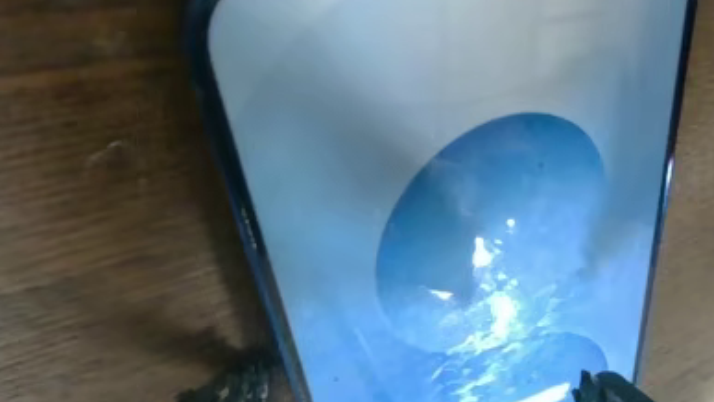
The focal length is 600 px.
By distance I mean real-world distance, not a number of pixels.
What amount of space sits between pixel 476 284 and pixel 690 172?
6.3cm

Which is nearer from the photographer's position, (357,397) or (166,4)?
(166,4)

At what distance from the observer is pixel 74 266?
0.080 metres

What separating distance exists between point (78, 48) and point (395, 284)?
0.168ft

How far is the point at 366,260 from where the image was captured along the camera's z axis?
86mm

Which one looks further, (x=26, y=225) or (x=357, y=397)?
(x=357, y=397)

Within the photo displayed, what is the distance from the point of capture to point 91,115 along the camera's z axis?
7.2 centimetres

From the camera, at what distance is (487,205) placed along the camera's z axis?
0.295 feet

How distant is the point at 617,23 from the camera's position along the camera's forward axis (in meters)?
0.082

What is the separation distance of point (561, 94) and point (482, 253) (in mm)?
28

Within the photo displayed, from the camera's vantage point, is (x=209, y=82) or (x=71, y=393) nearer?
(x=209, y=82)

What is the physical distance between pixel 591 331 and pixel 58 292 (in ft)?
0.306

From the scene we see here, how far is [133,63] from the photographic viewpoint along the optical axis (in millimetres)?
71

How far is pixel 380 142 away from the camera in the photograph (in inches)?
3.04

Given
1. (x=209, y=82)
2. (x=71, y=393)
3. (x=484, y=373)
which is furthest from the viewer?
(x=484, y=373)

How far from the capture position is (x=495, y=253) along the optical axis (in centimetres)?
9.5

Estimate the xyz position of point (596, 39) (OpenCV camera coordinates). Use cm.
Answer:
(3.5, -2.3, 8.2)

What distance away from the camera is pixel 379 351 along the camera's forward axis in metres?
0.096

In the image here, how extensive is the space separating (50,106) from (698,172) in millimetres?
122

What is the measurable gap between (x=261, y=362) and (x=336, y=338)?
15mm

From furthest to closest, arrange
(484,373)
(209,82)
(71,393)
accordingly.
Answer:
(484,373), (71,393), (209,82)

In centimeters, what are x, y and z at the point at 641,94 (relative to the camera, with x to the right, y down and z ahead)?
(4.6, -1.7, 9.1)

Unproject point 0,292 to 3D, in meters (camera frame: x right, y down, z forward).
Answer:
(-0.043, 0.011, 0.078)
